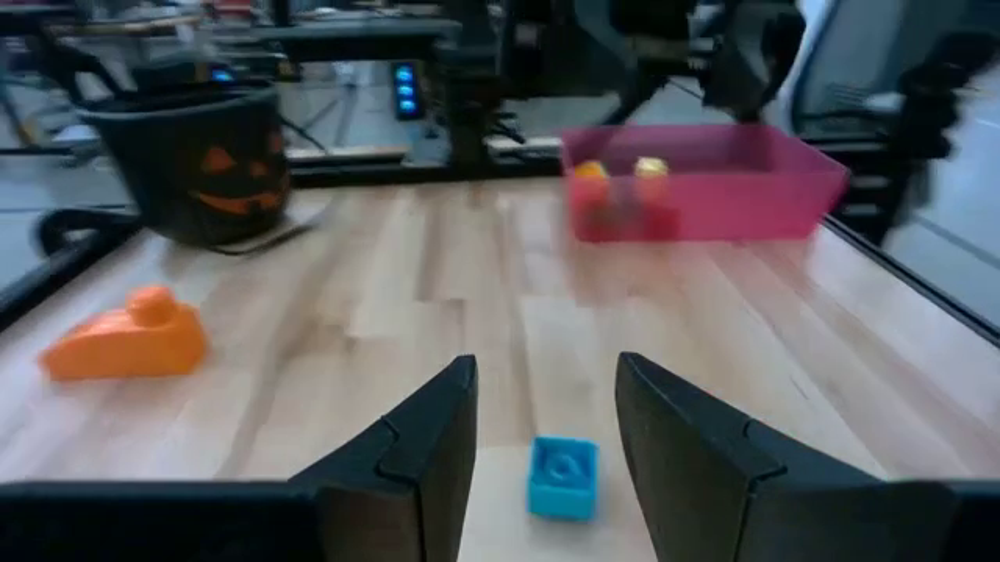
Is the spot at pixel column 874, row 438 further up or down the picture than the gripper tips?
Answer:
down
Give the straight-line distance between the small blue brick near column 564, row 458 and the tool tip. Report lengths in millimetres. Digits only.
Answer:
152
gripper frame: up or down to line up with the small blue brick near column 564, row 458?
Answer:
down
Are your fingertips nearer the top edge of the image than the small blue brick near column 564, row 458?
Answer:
yes
